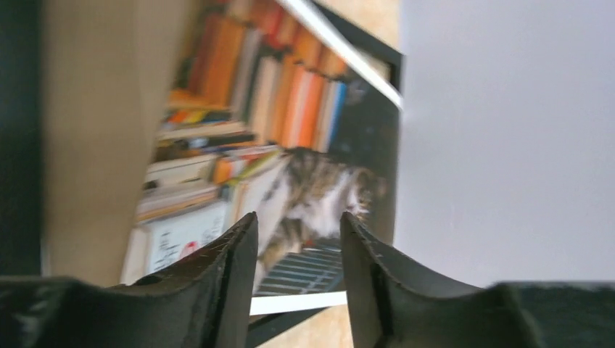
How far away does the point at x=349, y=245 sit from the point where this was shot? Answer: 12.0 centimeters from the camera.
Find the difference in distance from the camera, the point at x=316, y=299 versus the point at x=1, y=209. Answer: It's 22.2 centimeters deeper.
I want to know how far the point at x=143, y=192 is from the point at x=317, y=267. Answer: Best guess: 22.2 centimeters.
